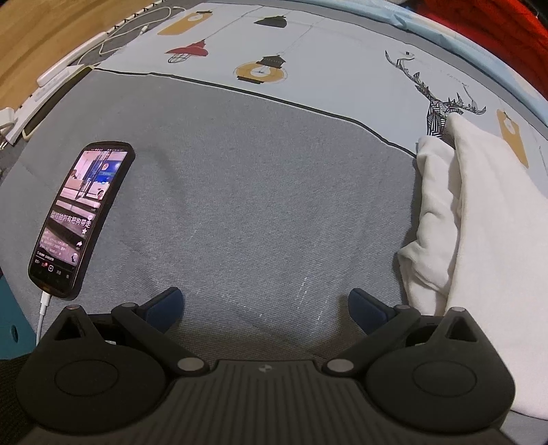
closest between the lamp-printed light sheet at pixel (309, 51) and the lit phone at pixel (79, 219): lit phone
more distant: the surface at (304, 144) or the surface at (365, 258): surface at (304, 144)
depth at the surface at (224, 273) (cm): 17.9
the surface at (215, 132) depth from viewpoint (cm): 23.3
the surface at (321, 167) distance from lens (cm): 21.4
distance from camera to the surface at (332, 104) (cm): 24.9
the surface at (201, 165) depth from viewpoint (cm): 21.7
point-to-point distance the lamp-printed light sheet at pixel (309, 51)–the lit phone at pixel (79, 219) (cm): 35.6
